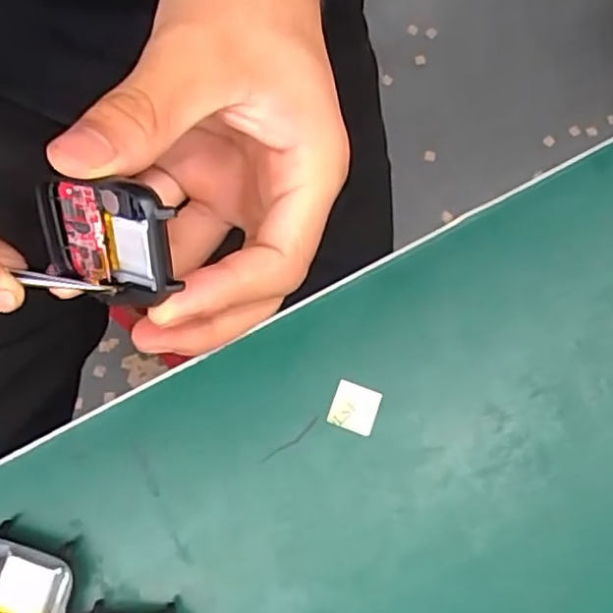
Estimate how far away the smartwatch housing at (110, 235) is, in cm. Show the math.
Edge pixels: (38, 213), (176, 213)
Real span ≈ 4.0 cm
Span in the image = 176 − 38 = 138 px
Focal length ≈ 650 px
Depth = focal length × real span ÷ span in the image = 650 × 4.0 ÷ 138 = 18.8 cm
